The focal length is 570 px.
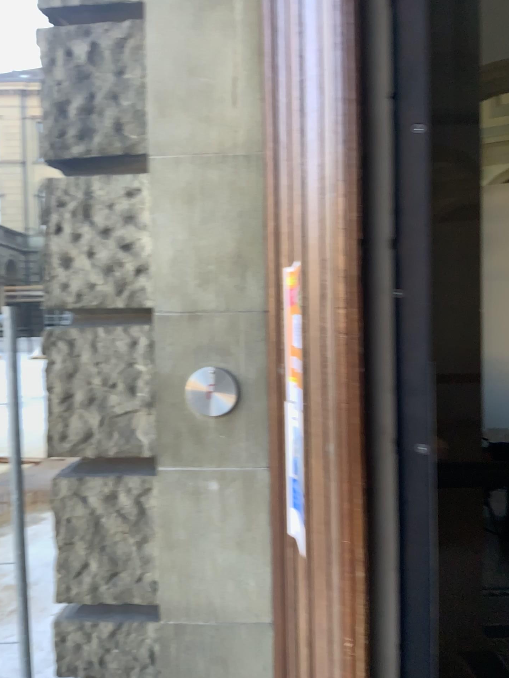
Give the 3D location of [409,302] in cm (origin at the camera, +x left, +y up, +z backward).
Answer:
(-14, 3, -52)

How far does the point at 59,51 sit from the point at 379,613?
2.03 metres

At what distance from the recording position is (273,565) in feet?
3.84

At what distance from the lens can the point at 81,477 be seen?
1955mm

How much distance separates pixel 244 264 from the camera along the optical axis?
1.84 meters

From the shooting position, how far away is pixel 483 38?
2394 millimetres

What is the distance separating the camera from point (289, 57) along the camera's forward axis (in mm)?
1115

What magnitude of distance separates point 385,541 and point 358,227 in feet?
0.96

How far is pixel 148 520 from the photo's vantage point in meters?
1.95

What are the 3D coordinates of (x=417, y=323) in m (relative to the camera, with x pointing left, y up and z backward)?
(-0.15, 0.01, -0.52)

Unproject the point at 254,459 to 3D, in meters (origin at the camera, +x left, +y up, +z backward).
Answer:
(0.00, -0.39, -1.86)

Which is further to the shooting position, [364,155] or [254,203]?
[254,203]

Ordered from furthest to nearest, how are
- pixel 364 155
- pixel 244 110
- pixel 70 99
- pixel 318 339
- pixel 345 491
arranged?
pixel 70 99 > pixel 244 110 > pixel 318 339 > pixel 345 491 > pixel 364 155

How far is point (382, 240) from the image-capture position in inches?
20.1

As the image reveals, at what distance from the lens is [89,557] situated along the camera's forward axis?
6.46 feet

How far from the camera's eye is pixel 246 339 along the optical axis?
1.85 m

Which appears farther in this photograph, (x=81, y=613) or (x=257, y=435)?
(x=81, y=613)

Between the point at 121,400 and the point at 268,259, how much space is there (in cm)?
115

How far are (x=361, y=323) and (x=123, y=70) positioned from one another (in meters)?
1.74

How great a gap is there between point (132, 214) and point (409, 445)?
5.21 ft

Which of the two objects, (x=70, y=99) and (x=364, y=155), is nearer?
(x=364, y=155)

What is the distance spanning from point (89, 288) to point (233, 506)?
88 centimetres

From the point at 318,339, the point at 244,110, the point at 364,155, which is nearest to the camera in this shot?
the point at 364,155
